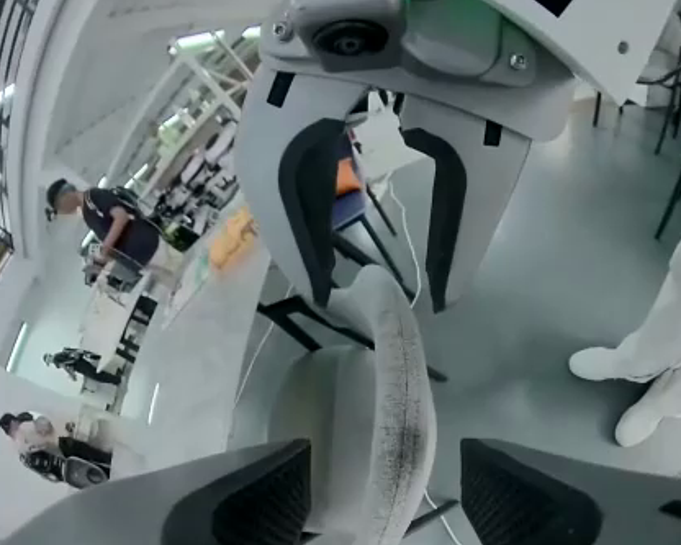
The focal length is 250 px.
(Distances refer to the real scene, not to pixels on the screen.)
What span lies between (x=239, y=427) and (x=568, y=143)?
2.791 metres

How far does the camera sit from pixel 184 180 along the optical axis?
7.192ft

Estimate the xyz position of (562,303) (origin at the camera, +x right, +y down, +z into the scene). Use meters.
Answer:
(0.805, 0.082, 0.676)

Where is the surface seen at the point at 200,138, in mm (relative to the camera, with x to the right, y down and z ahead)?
(-1341, -1294, 2187)

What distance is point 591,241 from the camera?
29.18 inches

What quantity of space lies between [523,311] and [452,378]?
37.3 cm

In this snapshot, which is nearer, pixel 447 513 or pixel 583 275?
pixel 447 513

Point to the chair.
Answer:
(395,405)

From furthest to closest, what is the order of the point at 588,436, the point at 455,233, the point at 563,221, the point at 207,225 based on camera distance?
the point at 207,225 > the point at 563,221 > the point at 588,436 > the point at 455,233

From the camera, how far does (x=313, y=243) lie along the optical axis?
0.314 feet

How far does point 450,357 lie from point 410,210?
0.972 m

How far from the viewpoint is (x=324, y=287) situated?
105 mm

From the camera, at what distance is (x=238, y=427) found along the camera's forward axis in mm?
1282

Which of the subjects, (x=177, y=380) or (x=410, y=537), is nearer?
(x=177, y=380)

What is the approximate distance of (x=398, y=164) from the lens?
1977 millimetres

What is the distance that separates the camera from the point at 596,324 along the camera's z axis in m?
0.558

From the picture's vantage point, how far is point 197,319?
0.460m

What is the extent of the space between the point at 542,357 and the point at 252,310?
86.5 centimetres
